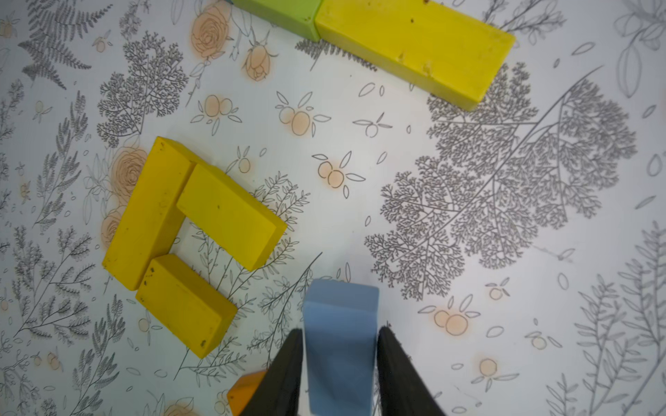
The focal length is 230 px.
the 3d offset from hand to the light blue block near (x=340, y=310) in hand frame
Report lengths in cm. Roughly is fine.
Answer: 0 cm to the right / 2 cm up / 0 cm back
